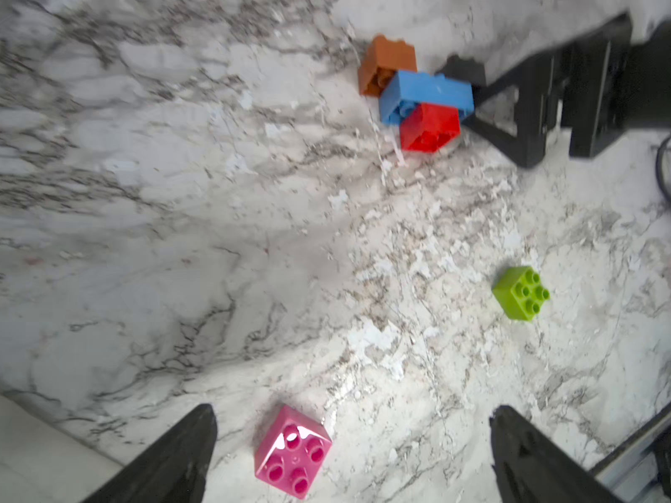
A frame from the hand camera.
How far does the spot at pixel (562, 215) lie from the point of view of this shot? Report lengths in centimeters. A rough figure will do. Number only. 27
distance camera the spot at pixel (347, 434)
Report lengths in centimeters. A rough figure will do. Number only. 19
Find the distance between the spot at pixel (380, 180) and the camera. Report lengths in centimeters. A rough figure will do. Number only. 21
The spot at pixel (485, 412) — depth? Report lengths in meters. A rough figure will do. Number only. 0.22
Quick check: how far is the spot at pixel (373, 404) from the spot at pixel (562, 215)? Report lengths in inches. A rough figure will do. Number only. 10
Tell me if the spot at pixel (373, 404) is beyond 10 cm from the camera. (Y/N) Y
